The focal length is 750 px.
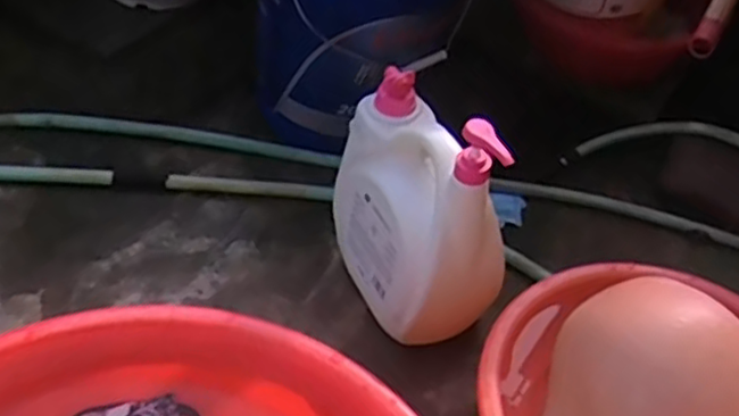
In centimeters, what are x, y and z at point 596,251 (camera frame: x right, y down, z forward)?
(32.6, 6.3, 108.5)

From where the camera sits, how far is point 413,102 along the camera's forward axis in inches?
34.83

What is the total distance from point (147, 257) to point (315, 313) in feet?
0.775

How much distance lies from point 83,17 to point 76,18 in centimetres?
1.1

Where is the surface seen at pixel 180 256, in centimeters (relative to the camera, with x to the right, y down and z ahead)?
(-24.9, 6.4, 99.1)

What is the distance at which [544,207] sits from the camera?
3.563 feet

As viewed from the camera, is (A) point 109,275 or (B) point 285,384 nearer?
(B) point 285,384

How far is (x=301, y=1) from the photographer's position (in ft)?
3.159

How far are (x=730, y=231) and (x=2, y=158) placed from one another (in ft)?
3.320

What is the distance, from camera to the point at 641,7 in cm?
112.9

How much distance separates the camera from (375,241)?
2.891ft

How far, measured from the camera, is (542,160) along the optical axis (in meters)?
1.160

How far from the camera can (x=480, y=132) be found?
0.717 metres

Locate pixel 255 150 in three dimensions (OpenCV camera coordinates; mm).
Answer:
(-169, -85, 1117)

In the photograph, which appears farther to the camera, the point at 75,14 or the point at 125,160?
the point at 75,14

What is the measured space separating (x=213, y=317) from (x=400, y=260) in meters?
0.235

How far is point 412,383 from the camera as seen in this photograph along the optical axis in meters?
0.874

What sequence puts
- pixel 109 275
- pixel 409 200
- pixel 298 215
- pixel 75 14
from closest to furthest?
1. pixel 409 200
2. pixel 109 275
3. pixel 298 215
4. pixel 75 14

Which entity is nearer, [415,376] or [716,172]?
[415,376]

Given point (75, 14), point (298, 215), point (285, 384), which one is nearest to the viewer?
point (285, 384)

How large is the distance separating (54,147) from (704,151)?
36.26 inches

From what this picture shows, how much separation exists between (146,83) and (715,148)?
0.850m

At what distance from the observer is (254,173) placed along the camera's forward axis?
110.1cm
